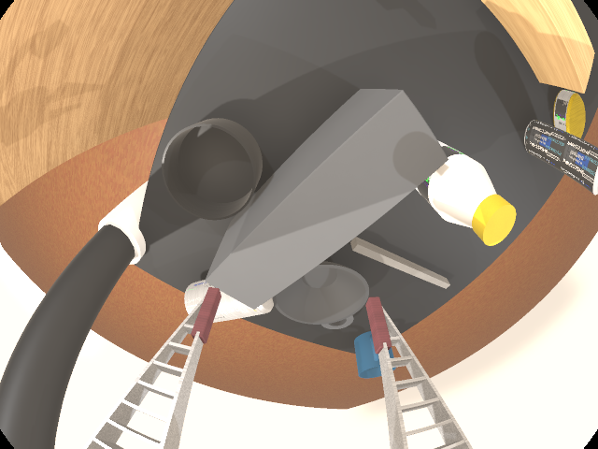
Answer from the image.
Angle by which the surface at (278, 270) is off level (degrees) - 0 deg
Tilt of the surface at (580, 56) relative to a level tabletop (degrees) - 0 deg
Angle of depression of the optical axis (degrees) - 57 deg
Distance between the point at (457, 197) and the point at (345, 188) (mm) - 76 millimeters
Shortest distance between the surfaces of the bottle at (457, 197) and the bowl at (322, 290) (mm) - 113 millimeters
